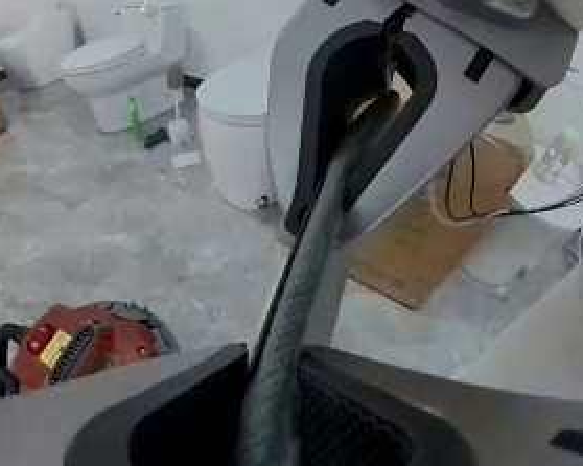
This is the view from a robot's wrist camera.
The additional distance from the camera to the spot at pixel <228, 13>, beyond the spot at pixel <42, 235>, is 45.1 centimetres.
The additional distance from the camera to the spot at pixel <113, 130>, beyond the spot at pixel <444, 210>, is 83.9 centimetres.
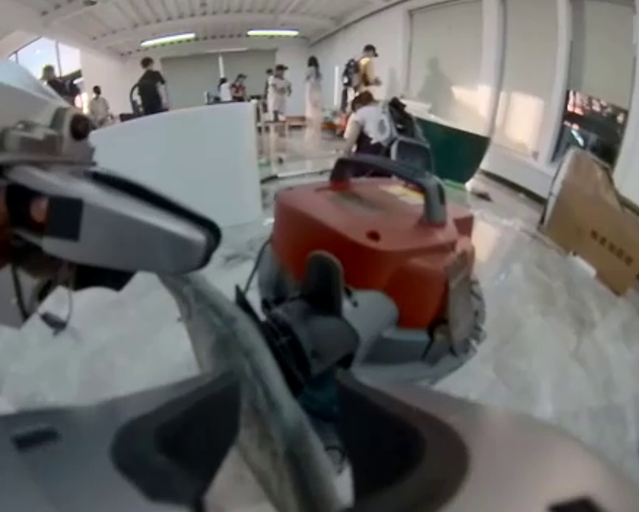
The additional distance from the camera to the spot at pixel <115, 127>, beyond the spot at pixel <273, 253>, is 36.6 centimetres.
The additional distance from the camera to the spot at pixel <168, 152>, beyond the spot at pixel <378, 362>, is 58.7 centimetres.
